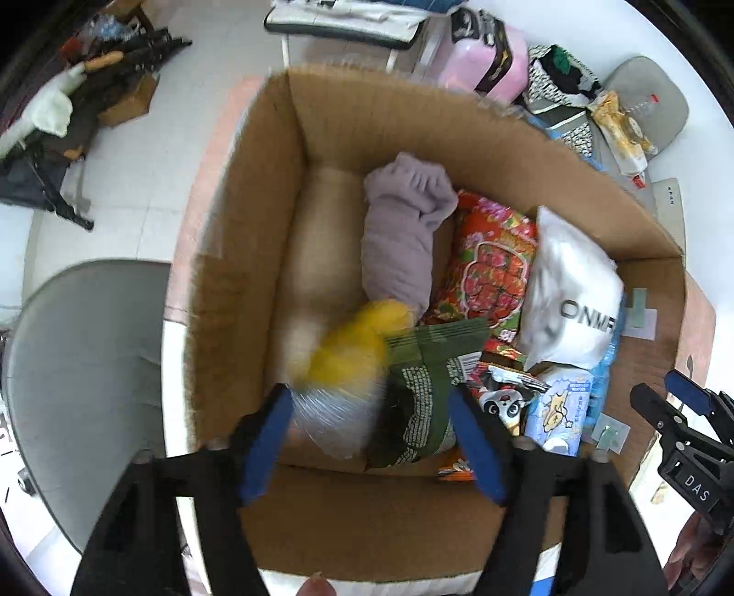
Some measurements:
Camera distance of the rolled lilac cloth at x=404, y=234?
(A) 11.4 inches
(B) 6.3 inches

(B) 6.3 inches

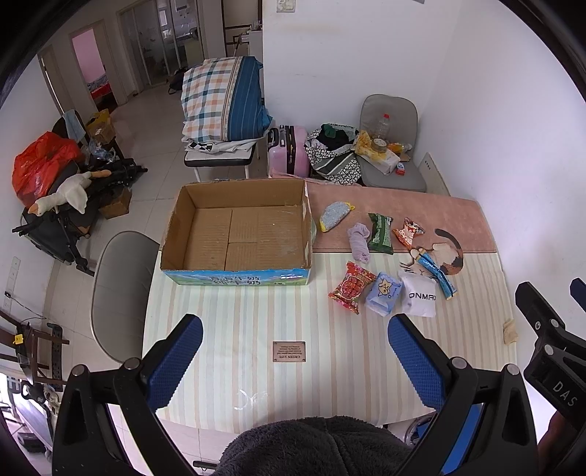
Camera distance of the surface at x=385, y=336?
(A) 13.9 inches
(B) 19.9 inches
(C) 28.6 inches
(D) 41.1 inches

(B) 19.9 inches

